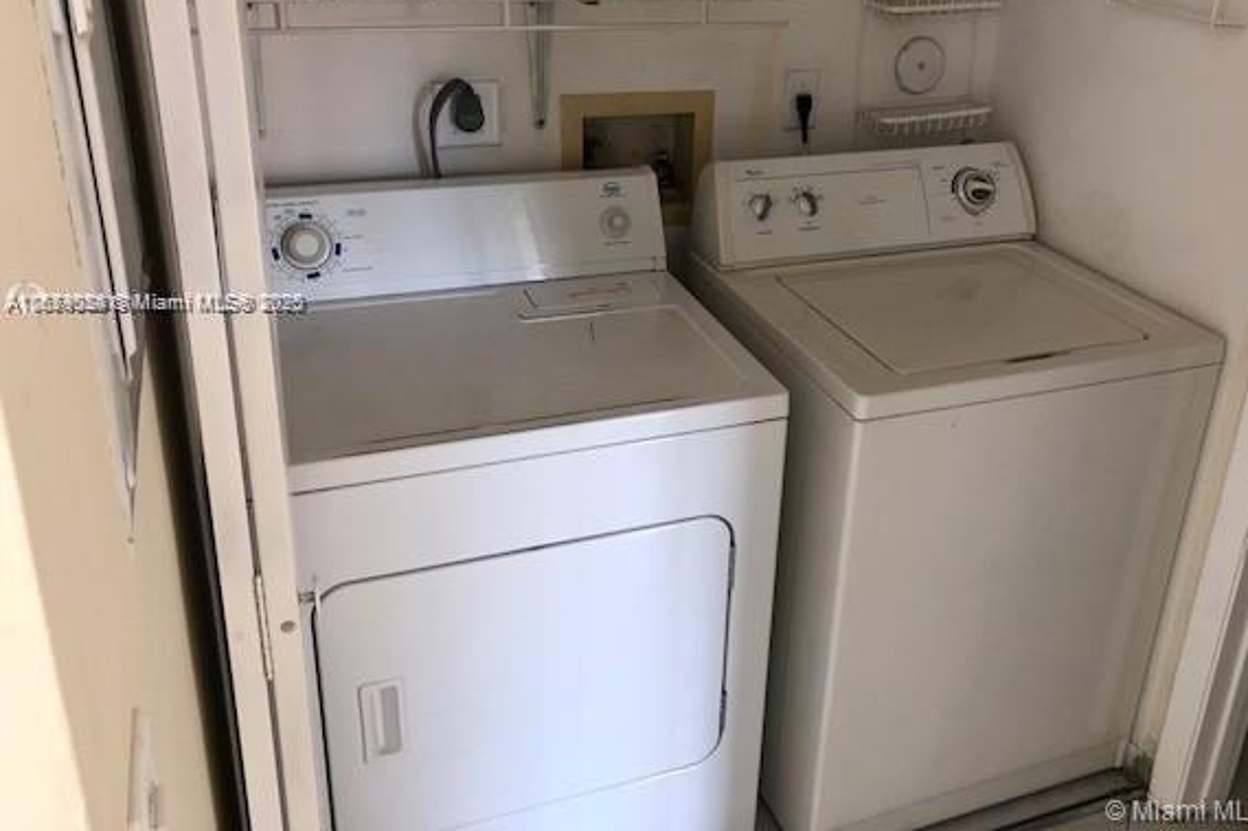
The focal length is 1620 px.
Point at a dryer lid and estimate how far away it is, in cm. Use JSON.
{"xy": [498, 365], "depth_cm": 260.7}
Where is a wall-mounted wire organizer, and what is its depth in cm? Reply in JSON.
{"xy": [505, 5], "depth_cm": 284.7}
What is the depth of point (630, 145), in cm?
317.2
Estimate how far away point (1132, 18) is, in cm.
294.6
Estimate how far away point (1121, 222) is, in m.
3.013
